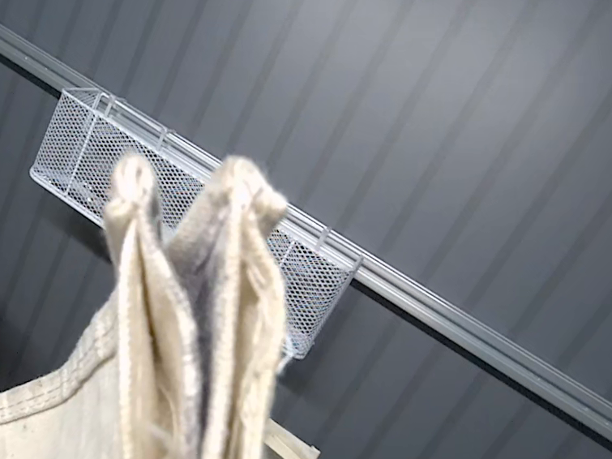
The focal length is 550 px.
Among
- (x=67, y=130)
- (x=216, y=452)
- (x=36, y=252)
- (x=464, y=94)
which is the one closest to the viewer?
(x=216, y=452)

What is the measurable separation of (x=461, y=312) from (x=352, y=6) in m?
0.34

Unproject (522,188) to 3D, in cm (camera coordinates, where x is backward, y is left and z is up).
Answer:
(-65.8, -22.4, 3.5)

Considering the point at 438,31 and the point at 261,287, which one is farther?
the point at 438,31

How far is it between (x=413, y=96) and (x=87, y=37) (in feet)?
1.38

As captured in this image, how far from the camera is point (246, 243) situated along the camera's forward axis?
0.290 feet

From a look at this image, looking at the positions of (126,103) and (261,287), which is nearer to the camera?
(261,287)

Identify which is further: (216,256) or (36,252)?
(36,252)

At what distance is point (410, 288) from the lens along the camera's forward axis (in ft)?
2.17

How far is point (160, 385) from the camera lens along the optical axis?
81mm

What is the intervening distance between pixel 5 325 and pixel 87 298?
15.9 centimetres

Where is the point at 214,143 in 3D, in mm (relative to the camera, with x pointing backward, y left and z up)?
(-703, 122, 99)

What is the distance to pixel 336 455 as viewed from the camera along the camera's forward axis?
69.9 cm

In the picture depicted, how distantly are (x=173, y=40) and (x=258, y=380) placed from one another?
2.261 ft

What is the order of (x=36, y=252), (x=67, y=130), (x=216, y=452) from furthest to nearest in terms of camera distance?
(x=36, y=252) > (x=67, y=130) > (x=216, y=452)

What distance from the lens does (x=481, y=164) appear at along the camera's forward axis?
0.66 m

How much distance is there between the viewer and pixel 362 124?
0.68 metres

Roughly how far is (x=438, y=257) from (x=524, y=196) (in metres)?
0.10

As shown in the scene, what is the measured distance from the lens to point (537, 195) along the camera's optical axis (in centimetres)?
65.7

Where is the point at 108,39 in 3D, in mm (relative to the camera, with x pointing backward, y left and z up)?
(-719, 264, 231)

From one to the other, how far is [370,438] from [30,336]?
1.694 feet

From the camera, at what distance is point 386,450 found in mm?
690

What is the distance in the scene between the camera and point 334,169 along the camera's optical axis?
684 millimetres
